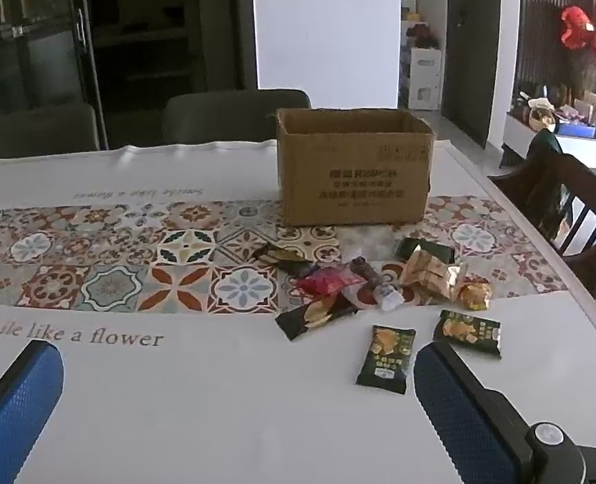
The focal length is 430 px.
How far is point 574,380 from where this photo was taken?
0.401 metres

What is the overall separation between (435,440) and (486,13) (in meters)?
3.273

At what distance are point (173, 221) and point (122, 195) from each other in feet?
0.526

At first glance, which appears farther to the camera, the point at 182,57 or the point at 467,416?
the point at 182,57

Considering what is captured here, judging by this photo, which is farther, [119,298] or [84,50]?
[84,50]

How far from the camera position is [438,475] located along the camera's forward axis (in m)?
0.326

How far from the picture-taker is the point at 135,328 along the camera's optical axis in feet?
1.540

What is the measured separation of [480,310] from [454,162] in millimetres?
489

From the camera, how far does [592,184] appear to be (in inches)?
28.05

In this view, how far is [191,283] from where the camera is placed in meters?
0.548

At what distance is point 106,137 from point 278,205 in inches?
58.94

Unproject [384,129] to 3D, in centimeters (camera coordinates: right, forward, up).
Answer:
(15.6, 72.8, 19.7)

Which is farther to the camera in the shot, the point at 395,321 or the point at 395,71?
the point at 395,71

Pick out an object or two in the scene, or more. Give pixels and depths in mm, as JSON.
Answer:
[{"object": "white table", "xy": [216, 418], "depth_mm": 375}, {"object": "open cardboard box", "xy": [352, 167], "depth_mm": 609}]

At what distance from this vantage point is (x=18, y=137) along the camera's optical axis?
94.3cm

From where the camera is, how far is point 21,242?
61.0 cm

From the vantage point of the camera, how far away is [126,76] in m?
1.754

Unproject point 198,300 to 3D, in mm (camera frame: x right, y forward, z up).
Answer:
(-124, 519, -74)
